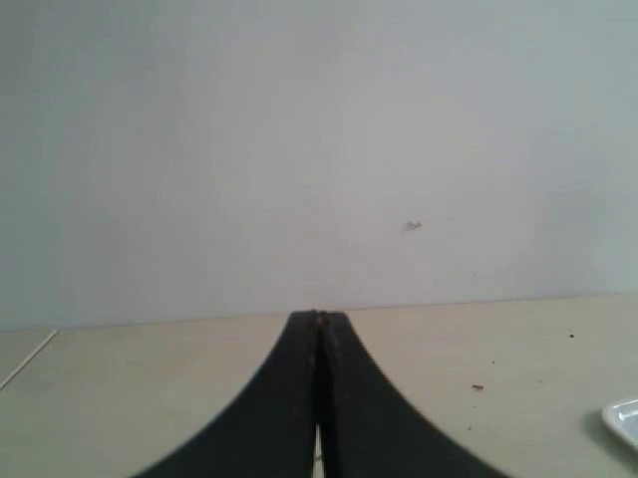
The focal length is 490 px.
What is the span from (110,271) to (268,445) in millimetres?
658

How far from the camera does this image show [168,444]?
456 mm

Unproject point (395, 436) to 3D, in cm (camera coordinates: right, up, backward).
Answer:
(1.1, -3.0, -6.8)

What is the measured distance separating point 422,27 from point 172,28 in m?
0.29

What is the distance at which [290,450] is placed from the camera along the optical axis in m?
0.06

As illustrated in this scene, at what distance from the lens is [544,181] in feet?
2.13

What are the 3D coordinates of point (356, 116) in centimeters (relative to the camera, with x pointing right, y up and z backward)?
(5.0, 12.6, -61.8)

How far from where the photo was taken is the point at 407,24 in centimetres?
59.1

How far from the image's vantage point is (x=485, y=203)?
2.157 feet

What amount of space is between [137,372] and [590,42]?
0.67 metres

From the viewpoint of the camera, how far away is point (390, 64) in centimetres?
60.3

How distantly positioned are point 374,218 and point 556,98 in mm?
272

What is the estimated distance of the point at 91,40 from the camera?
578mm

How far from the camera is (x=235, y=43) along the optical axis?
1.918 ft

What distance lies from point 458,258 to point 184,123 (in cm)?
40.4

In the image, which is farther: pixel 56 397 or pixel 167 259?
pixel 167 259

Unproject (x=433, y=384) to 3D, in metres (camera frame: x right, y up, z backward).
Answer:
(0.120, -0.174, -0.509)

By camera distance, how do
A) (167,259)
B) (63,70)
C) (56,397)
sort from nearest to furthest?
1. (56,397)
2. (63,70)
3. (167,259)

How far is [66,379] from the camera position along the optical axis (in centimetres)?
57.4

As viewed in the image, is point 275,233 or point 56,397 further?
point 275,233

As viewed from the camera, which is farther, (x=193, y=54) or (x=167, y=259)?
(x=167, y=259)

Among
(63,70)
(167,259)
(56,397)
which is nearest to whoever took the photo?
(56,397)

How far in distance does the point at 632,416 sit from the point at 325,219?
38.6 centimetres
